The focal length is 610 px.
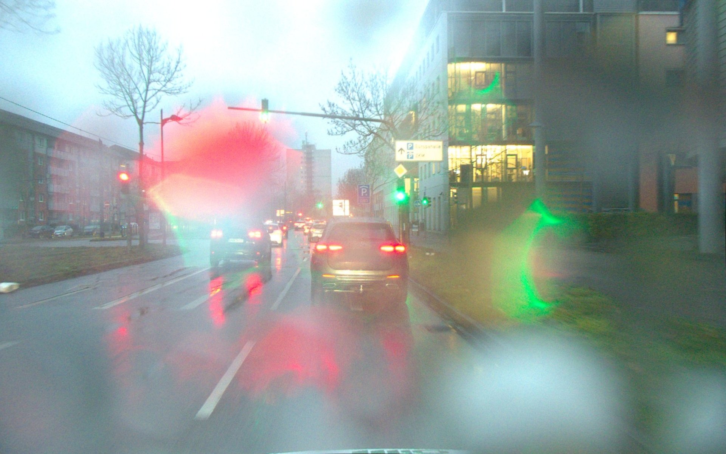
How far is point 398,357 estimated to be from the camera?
10598mm

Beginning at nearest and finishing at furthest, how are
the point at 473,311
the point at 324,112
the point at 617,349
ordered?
1. the point at 617,349
2. the point at 473,311
3. the point at 324,112

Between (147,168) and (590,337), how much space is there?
2429cm

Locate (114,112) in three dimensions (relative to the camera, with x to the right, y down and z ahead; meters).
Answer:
(-11.49, -4.78, 27.58)

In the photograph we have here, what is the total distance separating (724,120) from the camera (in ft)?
72.1

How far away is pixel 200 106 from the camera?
27.3m

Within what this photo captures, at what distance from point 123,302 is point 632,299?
8.86m

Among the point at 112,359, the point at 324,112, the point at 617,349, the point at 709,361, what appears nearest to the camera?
the point at 709,361

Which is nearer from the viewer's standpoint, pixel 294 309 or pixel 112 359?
pixel 112 359

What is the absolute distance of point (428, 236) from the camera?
10810 mm

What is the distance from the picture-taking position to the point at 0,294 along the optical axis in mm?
12601

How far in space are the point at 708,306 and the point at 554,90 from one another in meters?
46.7

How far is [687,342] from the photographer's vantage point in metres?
6.53

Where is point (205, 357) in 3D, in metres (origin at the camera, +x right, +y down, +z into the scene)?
(-1.83, 1.43, 6.86)

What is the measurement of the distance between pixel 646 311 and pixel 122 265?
55.2 feet

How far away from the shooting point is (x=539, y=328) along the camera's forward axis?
293 inches

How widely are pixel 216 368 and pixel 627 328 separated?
15.1 ft

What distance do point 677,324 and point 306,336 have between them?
5.75 meters

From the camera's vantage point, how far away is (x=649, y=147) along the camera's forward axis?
178 feet

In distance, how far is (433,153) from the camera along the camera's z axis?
82.2 ft

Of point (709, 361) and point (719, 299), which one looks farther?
point (719, 299)

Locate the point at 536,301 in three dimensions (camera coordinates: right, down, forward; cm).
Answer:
(266, 118, 973)
